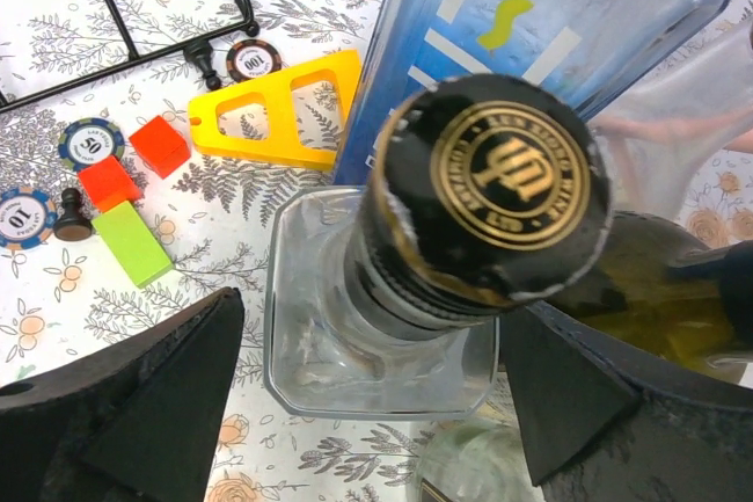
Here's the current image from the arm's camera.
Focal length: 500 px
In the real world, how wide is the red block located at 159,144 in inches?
1.0
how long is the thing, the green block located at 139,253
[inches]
2.1
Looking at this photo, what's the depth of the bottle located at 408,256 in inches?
2.7
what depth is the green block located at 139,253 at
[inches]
12.0
